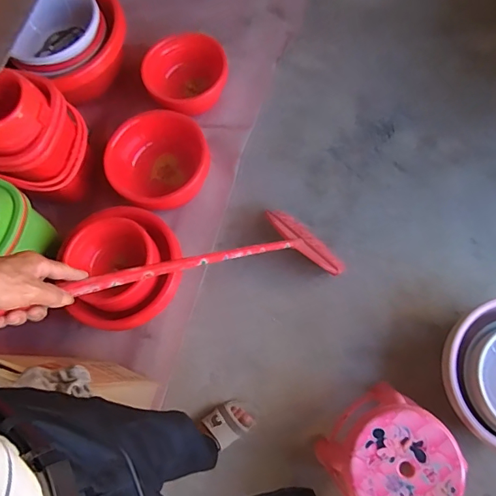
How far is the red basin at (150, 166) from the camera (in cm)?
138.5
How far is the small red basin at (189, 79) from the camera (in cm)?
148.8
